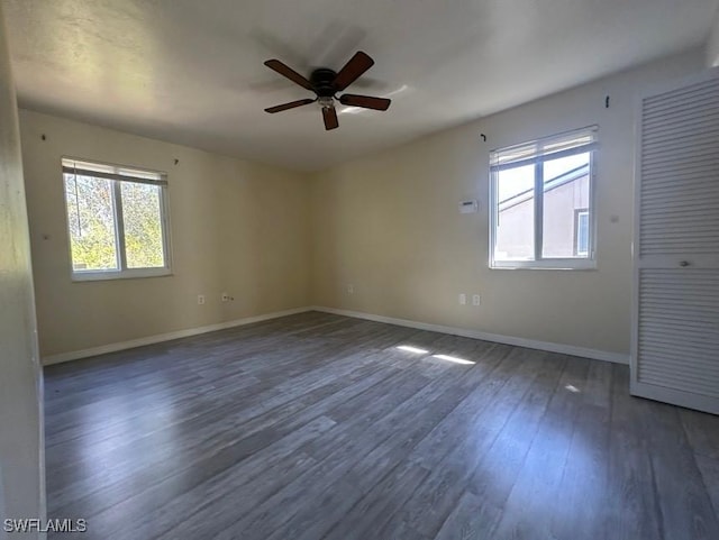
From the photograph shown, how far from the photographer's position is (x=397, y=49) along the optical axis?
2.20m

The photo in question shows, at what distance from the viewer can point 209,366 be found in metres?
2.99

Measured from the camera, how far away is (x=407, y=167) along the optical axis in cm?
423

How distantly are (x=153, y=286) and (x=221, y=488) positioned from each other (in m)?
3.22

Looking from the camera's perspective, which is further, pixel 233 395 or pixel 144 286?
pixel 144 286

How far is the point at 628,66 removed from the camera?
257 cm

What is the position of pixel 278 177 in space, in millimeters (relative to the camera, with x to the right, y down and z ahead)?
(-1376, -1557, 5176)

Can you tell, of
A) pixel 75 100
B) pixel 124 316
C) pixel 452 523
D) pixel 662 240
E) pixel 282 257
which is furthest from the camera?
pixel 282 257

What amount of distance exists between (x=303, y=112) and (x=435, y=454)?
3134 mm

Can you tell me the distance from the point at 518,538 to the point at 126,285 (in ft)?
14.1

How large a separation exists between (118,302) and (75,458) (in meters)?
2.40

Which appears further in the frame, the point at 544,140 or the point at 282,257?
the point at 282,257

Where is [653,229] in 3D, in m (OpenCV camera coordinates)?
(2.01, -0.28, 2.09)

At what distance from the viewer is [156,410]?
85.5 inches

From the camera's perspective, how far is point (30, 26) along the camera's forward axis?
1849 mm

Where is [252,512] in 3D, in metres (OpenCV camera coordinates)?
(-0.46, 1.04, 1.31)

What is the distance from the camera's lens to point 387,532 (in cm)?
120

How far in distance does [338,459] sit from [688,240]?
2.55 metres

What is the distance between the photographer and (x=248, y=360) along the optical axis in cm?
312

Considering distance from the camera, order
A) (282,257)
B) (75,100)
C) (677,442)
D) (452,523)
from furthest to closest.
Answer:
(282,257) > (75,100) > (677,442) > (452,523)

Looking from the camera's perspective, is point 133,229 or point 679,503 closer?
point 679,503

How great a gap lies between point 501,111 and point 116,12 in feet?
11.0

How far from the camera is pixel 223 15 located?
1.84m
